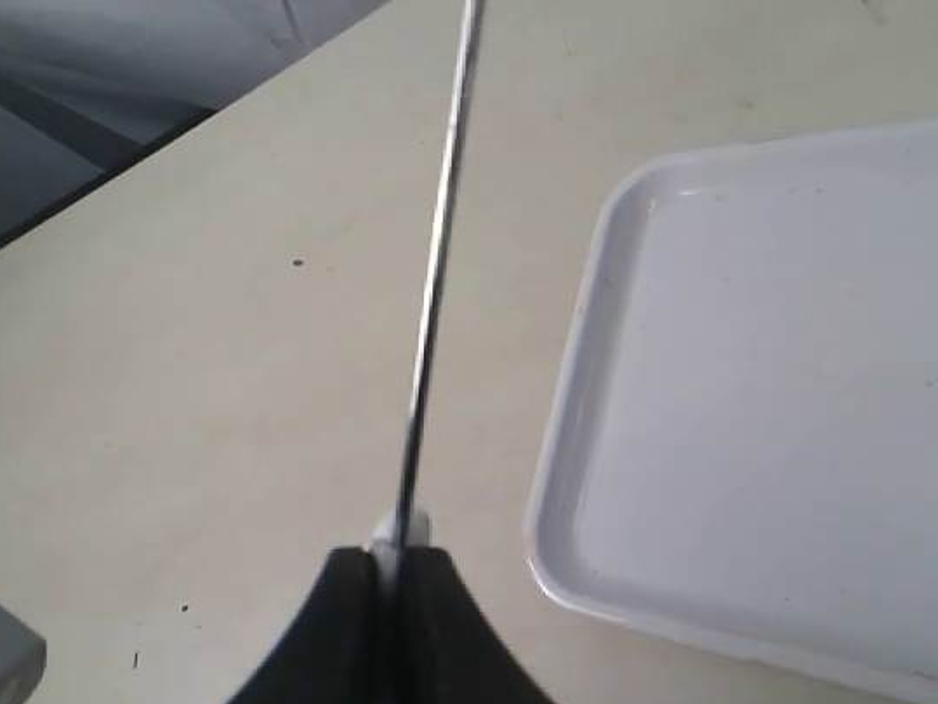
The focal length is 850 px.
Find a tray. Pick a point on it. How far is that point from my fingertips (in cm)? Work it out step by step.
Where the fingertips would meet: at (389, 609), depth ≈ 12.0 cm
Tray: at (740, 496), depth ≈ 30.5 cm
Forward = object depth − fingertip depth = 30.5 − 12.0 = 18.5 cm
Right of the fingertips ≈ 12.4 cm
Down from the fingertips ≈ 0.9 cm
Straight-line distance = √(forward² + right² + down²) = √(18.5² + 12.4² + 0.9²) = 22.3 cm
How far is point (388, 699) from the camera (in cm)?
10.9
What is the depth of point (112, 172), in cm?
130.0
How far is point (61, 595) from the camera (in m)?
0.555
